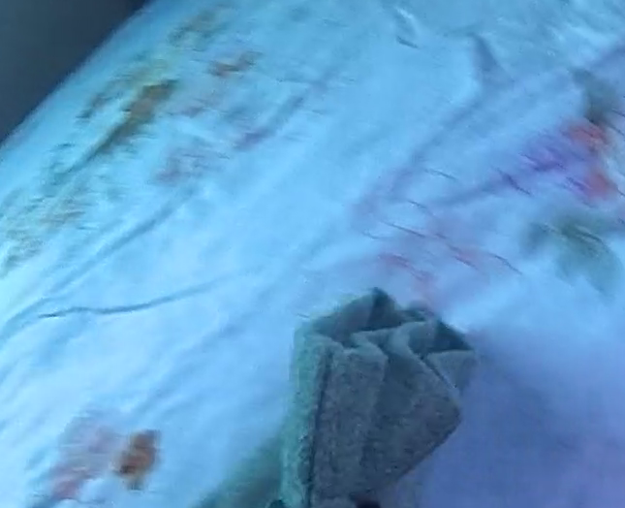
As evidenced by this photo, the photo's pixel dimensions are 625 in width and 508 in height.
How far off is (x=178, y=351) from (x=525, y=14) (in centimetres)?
28.9

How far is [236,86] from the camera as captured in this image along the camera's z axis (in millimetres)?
625

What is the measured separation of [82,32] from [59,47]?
0.07 meters

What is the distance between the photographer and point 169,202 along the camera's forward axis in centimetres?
53.1

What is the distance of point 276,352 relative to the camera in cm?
32.0

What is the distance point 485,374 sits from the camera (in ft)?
0.81

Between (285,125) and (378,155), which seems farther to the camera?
(285,125)

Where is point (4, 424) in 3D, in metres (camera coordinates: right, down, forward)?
(-0.210, 0.110, 0.449)

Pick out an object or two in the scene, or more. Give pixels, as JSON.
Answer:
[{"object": "pants", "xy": [376, 398]}]

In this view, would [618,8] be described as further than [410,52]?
No

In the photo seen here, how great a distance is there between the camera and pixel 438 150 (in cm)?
36.1

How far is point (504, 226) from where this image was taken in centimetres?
29.7

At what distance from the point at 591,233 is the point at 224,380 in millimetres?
175

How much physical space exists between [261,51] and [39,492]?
1.459ft

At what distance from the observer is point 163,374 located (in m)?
0.36

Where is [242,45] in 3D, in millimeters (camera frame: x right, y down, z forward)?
(-70, -211, 706)

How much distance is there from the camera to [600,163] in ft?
0.95

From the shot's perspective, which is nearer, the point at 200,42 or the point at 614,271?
the point at 614,271
